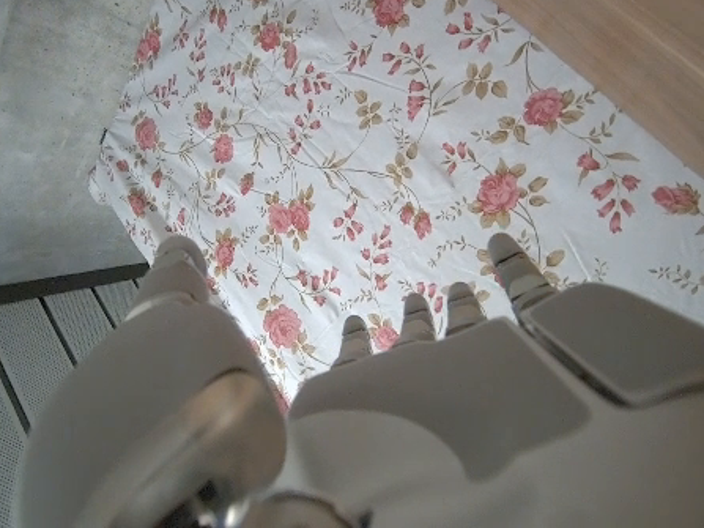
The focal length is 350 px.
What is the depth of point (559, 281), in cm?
48.9
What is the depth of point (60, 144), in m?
1.077
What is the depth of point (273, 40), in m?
0.692
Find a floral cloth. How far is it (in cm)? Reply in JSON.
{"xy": [355, 126], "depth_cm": 61.9}
